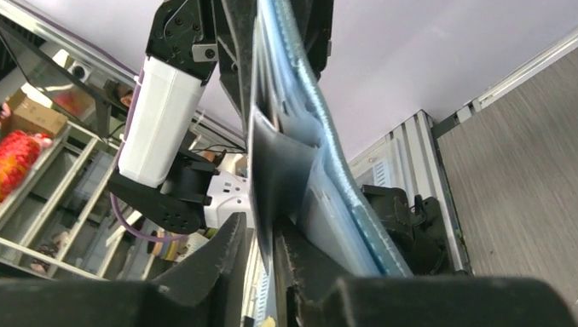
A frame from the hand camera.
From where the picture was taken, the spot at 513,20 is about 23.5 inches away.
Relative to the spot at 260,4, the spot at 21,92 is further back by 141.0 inches.
Looking through the camera, the spot at 300,10 is about 6.1 inches away.
The spot at 360,34 is at a depth of 24.9 inches.
As the crow flies, the spot at 124,199 to the spot at 21,92 is 167.6 inches.
The spot at 197,140 lies at roughly 30.9 inches from the camera.
